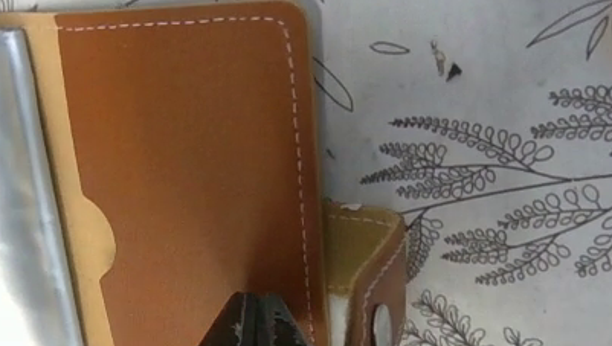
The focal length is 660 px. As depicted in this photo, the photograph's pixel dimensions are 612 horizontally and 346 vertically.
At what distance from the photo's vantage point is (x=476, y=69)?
121 millimetres

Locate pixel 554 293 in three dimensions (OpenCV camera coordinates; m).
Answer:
(0.047, 0.023, 0.126)

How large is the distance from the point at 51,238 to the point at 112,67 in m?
0.051

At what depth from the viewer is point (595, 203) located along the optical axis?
0.392 feet

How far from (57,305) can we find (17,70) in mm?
64

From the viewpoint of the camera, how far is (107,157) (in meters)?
0.154

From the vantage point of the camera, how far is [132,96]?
14.6 centimetres

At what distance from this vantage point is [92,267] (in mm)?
168

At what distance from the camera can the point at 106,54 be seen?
0.146 m

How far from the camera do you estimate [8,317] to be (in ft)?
0.580

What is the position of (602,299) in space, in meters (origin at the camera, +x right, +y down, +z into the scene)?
(0.054, 0.023, 0.123)

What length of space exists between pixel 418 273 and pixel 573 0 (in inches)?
2.28

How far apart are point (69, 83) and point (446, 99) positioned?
0.282ft

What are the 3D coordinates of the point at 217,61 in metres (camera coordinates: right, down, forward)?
(-0.018, -0.022, 0.136)

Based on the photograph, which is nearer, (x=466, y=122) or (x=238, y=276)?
(x=466, y=122)

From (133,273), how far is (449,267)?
77 millimetres

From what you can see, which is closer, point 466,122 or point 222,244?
point 466,122

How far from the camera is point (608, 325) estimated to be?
0.407ft

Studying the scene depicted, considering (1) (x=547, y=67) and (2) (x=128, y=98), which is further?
(2) (x=128, y=98)

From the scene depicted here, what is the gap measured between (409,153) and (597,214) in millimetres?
35

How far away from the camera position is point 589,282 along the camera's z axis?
123mm
